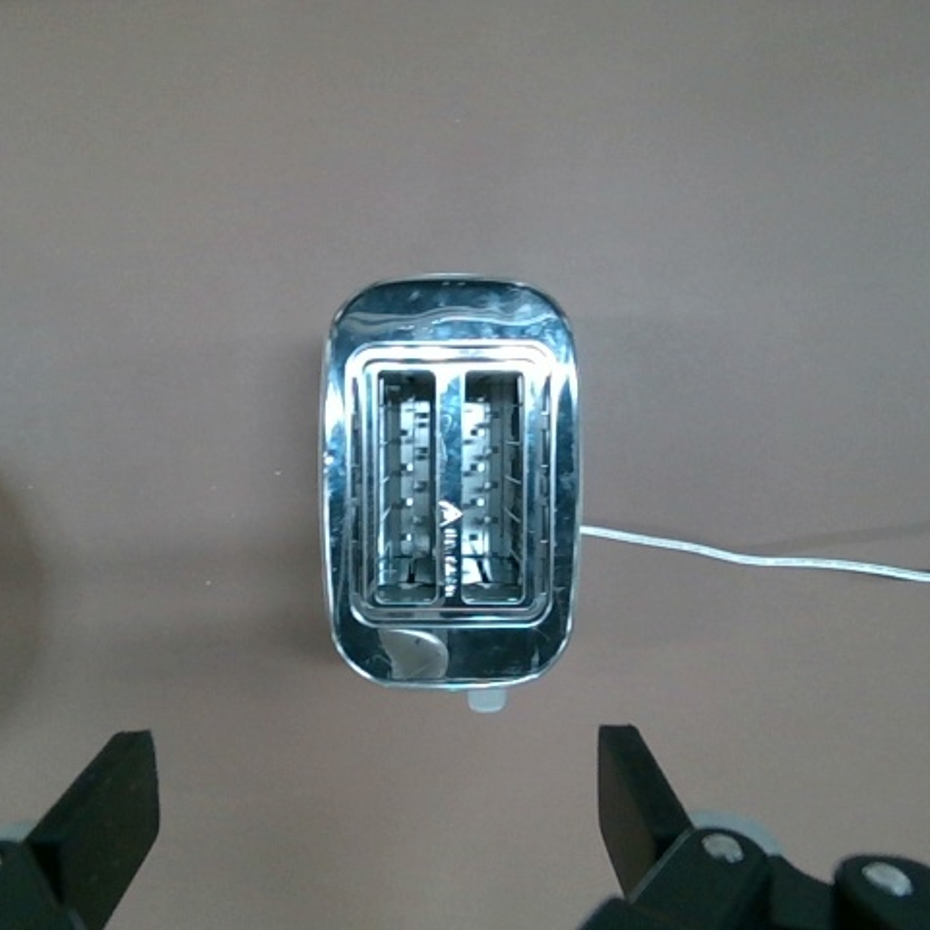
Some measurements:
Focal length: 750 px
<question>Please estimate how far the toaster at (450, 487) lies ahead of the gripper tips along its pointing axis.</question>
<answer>Approximately 28.6 centimetres</answer>
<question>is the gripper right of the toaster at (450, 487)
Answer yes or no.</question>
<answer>No</answer>
